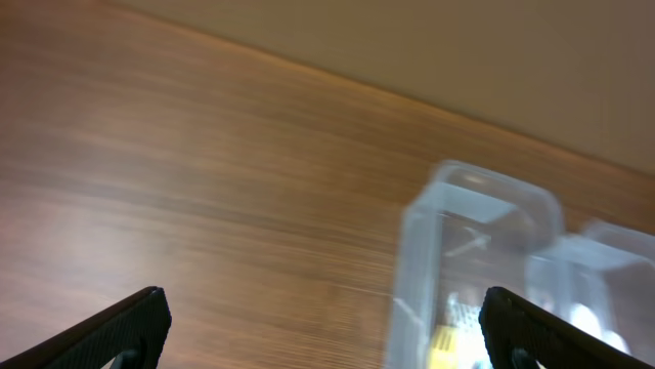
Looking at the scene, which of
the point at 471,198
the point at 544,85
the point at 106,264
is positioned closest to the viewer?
the point at 106,264

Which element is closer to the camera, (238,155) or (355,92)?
(238,155)

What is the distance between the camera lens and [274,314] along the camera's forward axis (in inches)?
12.85

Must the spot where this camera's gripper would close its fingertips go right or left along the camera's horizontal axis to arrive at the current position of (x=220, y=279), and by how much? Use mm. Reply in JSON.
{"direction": "left", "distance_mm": 106}

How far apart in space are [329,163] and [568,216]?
339mm

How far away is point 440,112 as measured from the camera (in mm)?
484

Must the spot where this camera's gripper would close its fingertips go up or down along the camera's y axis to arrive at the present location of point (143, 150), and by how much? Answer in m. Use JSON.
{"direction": "up", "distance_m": 0.073}

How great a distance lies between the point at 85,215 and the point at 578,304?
56.0cm

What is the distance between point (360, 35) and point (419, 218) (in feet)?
0.777

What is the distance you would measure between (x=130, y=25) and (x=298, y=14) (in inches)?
9.02

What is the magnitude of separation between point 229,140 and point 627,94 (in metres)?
0.485

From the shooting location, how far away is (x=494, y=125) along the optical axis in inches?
19.47

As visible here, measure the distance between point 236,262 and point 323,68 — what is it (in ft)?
0.956

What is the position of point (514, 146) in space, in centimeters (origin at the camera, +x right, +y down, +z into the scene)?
(27.4, -5.8, 48.6)

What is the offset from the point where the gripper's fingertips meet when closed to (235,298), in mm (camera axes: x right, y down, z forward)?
(-89, 77, 230)

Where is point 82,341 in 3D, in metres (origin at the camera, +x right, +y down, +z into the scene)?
(-0.047, 0.030, 0.064)

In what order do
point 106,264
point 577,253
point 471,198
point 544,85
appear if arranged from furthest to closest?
1. point 544,85
2. point 577,253
3. point 471,198
4. point 106,264

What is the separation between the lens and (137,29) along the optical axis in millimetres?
436

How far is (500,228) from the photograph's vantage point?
0.397m

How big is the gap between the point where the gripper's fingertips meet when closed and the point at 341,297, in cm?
26.5

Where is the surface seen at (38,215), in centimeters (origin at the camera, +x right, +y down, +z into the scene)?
(-28.2, 2.9, 32.0)

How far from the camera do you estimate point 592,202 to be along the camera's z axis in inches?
18.57

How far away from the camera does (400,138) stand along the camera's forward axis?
0.449 metres

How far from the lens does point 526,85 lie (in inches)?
16.64

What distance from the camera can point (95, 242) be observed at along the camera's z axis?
1.051 feet

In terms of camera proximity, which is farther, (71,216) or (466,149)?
(466,149)

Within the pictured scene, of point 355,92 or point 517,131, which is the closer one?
point 355,92
